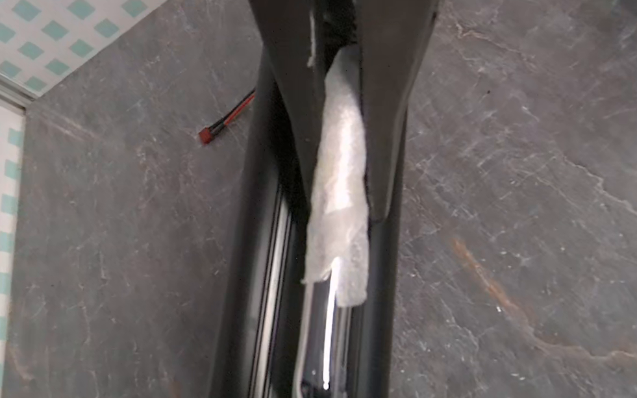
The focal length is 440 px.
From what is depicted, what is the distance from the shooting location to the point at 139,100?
1.689 ft

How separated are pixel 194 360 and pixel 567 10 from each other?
0.38 metres

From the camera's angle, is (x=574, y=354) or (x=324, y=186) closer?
(x=324, y=186)

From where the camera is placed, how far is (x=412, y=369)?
1.043 ft

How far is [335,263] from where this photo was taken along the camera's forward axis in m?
0.12

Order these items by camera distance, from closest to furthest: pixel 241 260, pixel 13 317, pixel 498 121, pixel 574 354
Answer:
pixel 241 260 < pixel 574 354 < pixel 498 121 < pixel 13 317

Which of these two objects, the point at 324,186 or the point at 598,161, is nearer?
the point at 324,186

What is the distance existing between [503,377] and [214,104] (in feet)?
1.09

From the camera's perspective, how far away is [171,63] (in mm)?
510

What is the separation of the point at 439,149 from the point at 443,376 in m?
0.15

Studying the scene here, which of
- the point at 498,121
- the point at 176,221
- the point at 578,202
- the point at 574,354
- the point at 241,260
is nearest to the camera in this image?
the point at 241,260

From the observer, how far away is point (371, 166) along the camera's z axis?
0.428 feet

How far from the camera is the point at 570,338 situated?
0.968 ft

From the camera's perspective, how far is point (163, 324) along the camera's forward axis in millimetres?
404

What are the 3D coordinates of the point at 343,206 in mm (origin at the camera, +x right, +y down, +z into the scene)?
(5, 2, 121)

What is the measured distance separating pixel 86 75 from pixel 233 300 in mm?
579

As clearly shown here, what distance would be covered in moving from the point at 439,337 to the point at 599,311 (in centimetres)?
8.4

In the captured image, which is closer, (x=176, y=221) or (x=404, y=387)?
(x=404, y=387)

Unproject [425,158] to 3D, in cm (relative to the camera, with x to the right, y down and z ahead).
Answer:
(7.5, -2.9, 35.7)

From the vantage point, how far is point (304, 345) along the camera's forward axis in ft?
0.39

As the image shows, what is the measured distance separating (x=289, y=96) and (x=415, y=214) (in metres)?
0.24

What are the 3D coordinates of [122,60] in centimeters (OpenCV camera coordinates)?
(-26.9, -18.0, 55.3)

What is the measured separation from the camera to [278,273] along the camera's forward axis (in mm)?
142
